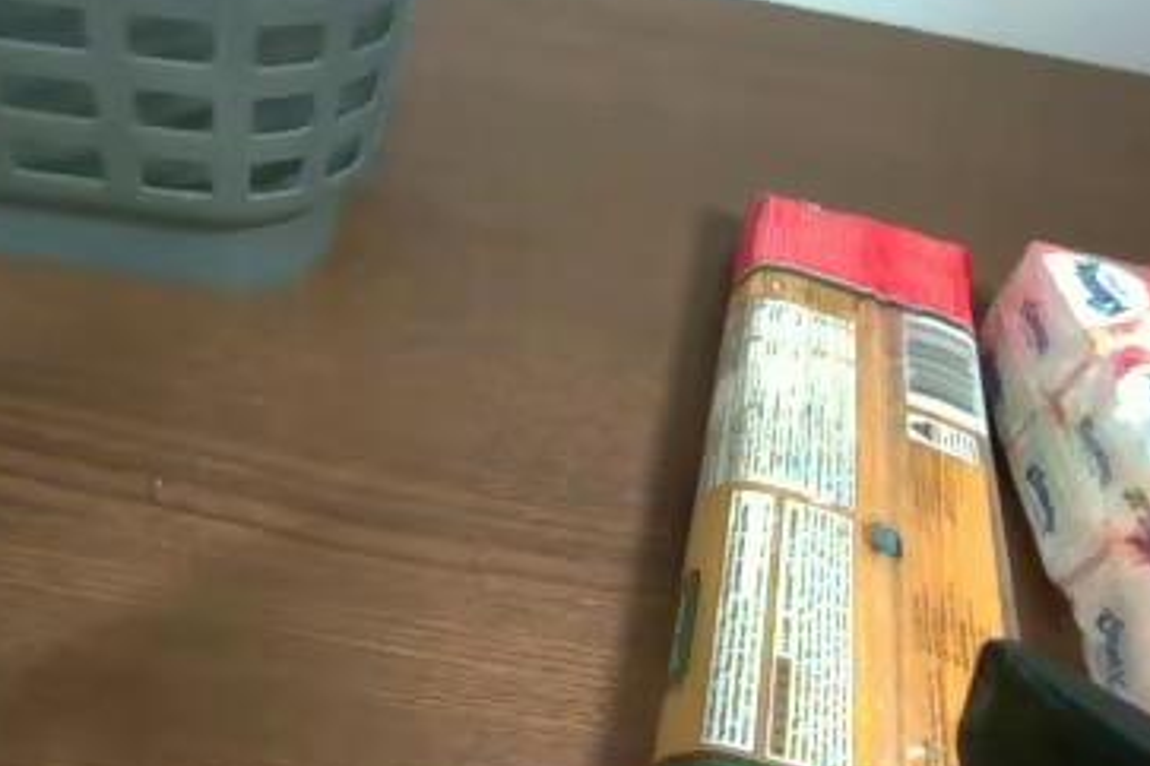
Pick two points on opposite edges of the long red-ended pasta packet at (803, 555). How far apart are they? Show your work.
Physical span ~ 8.5 cm
Opposite edges: (690, 538), (1007, 587)
Span in pixels = sqrt((1007 - 690)**2 + (587 - 538)**2) = 321 px
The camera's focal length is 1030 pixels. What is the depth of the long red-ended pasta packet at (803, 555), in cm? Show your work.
Distance from the camera = focal length * physical span / span in pixels = 1030 * 8.5 / 321 = 27.3 cm
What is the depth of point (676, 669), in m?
0.243
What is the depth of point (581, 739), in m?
0.246
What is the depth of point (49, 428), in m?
0.290
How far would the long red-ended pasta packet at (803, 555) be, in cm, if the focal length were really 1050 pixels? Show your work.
Distance from the camera = focal length * physical span / span in pixels = 1050 * 8.5 / 321 = 27.8 cm
